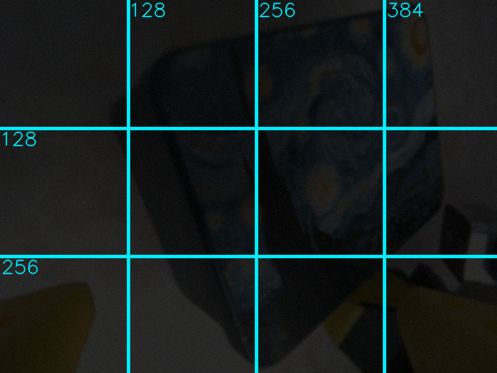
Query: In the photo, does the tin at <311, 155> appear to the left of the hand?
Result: no
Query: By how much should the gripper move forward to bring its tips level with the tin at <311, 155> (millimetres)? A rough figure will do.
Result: approx. 54 millimetres
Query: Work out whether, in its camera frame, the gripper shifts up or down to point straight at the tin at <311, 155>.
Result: up
